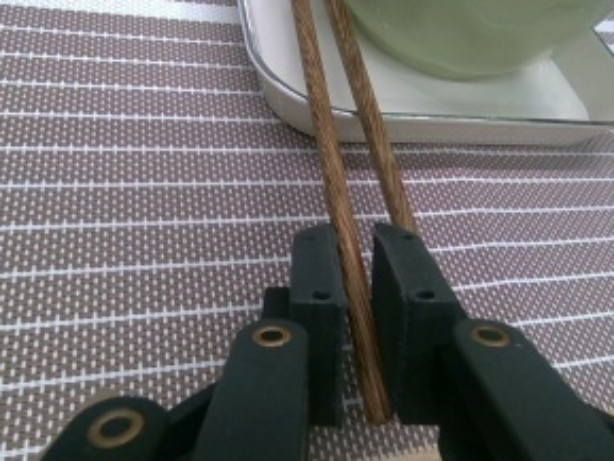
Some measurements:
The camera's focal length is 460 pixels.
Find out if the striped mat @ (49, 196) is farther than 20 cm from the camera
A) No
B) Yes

A

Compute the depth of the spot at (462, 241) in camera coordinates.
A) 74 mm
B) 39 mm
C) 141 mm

C

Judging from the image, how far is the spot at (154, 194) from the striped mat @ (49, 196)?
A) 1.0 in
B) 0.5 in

A

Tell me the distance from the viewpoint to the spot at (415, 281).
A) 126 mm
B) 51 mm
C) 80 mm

C

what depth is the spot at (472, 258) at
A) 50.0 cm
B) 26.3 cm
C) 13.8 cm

C

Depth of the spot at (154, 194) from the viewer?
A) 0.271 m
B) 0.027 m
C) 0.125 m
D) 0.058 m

C

